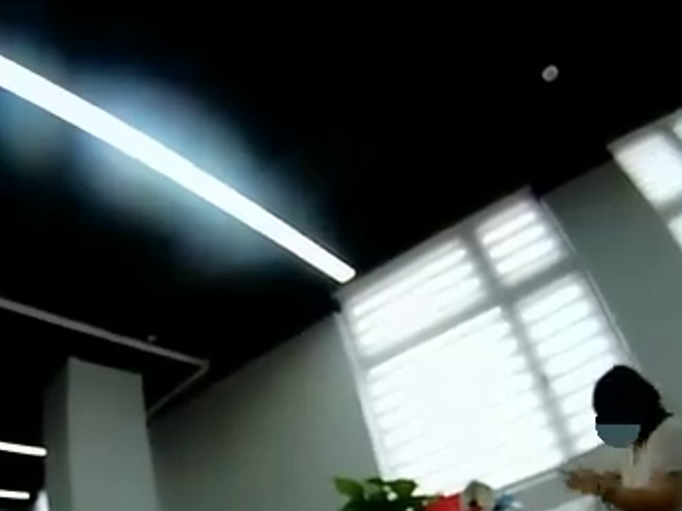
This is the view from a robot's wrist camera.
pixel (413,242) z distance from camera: 3.08 metres
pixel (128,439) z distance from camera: 2.89 metres
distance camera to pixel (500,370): 2.33 metres
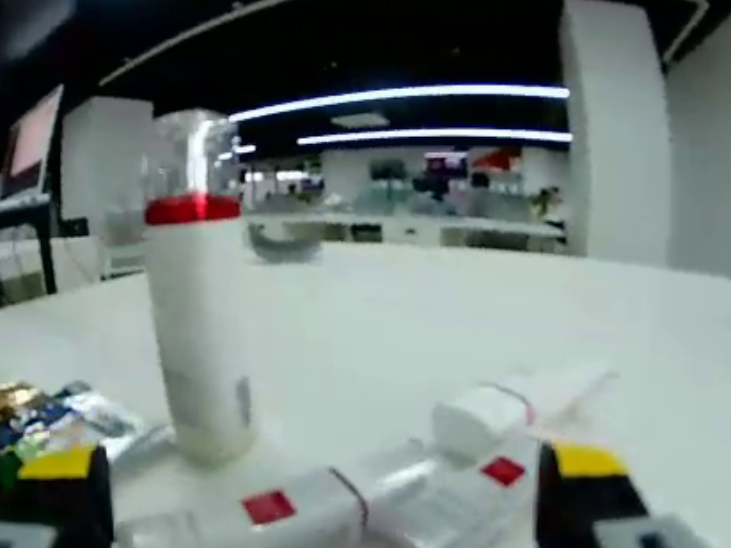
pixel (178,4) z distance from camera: 2.35 metres
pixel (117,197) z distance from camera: 3.92 metres
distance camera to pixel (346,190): 5.43 metres
